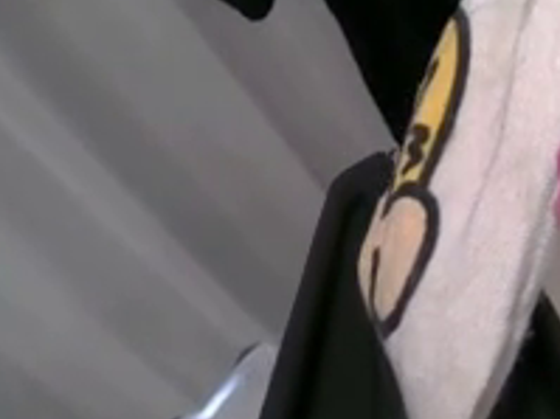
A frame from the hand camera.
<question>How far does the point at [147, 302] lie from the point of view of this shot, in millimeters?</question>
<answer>1537 mm</answer>
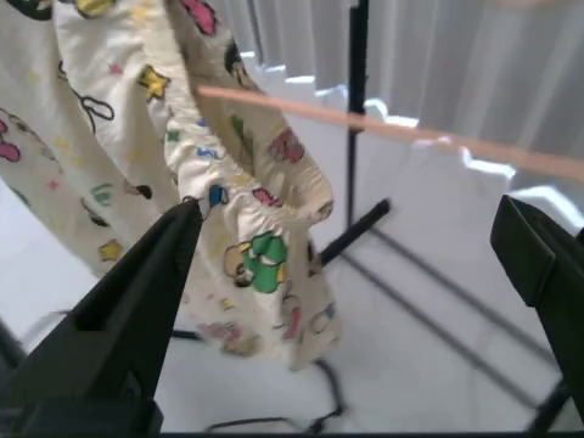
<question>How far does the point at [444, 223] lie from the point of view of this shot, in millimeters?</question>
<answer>1316 mm</answer>
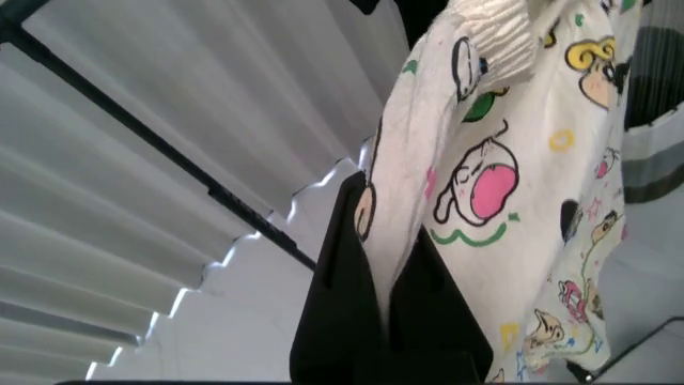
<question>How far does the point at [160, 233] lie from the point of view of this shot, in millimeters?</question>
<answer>1448 mm</answer>
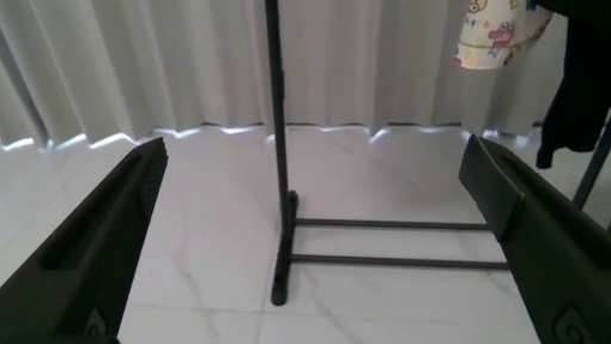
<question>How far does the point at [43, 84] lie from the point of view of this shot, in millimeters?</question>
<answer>1424 mm</answer>
